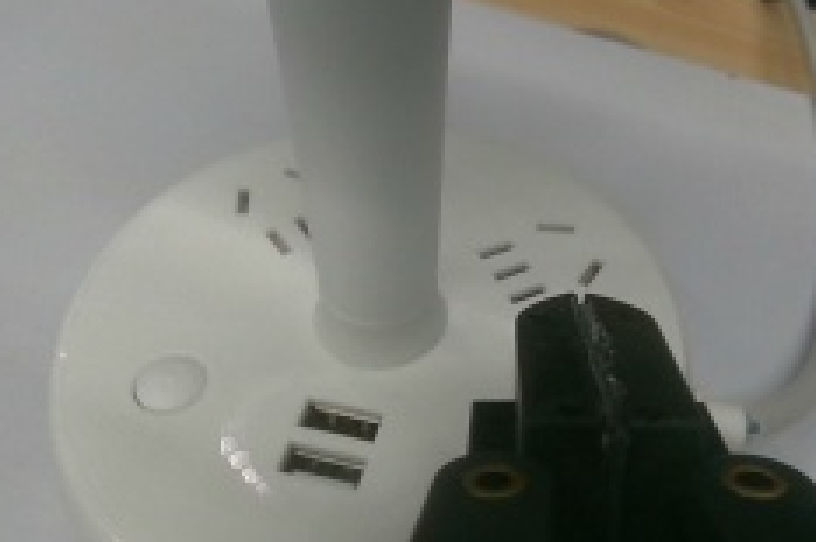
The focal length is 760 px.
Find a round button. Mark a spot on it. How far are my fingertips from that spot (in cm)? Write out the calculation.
Where the fingertips would meet: pixel (563, 365), depth ≈ 11.2 cm
Round button: pixel (173, 379), depth ≈ 13.1 cm
Forward = object depth − fingertip depth = 13.1 − 11.2 = 1.9 cm
Right of the fingertips ≈ -6.6 cm
Down from the fingertips ≈ 0.4 cm
Distance = √(forward² + right² + down²) = √(1.9² + (-6.6)² + 0.4²) = 6.9 cm
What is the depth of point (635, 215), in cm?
21.2
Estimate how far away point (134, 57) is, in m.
0.234
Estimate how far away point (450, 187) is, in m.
0.167
